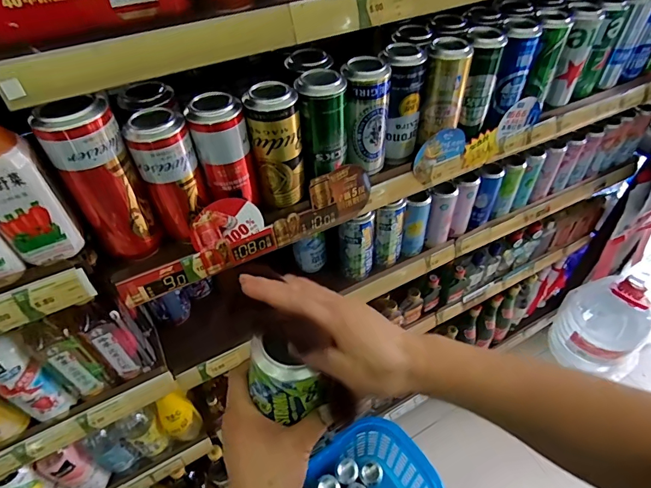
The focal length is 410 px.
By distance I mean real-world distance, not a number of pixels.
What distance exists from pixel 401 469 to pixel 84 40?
1.295m

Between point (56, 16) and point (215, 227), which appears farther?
point (215, 227)

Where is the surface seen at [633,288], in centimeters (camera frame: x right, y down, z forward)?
(90.8, 13.1, 119.1)

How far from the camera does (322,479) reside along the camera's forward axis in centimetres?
111.9

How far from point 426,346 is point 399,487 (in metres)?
1.099

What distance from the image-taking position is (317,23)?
0.442 meters

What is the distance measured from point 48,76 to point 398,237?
574mm

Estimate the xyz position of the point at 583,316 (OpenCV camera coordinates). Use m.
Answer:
(0.824, 0.233, 1.298)

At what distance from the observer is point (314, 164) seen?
1.815 ft

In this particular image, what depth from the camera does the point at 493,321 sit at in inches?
49.54

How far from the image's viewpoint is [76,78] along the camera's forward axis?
0.393m

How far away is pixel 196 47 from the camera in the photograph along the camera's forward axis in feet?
1.408

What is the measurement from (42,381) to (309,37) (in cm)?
56.7

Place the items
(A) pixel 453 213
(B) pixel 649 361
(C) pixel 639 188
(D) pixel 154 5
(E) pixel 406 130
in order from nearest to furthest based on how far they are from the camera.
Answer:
(D) pixel 154 5 → (E) pixel 406 130 → (A) pixel 453 213 → (C) pixel 639 188 → (B) pixel 649 361

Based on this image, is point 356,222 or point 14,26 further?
point 356,222

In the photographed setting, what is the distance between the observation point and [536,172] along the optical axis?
831 mm

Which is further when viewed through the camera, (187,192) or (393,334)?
(187,192)

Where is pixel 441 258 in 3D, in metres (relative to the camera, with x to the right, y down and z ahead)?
(0.243, 0.030, 0.857)

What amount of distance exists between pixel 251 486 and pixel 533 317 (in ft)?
4.505

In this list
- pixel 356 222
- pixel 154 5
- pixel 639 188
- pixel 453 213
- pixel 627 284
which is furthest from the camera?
pixel 627 284

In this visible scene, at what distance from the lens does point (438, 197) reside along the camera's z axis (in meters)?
0.758

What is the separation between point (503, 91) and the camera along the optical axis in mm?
625

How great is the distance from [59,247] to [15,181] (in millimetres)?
88
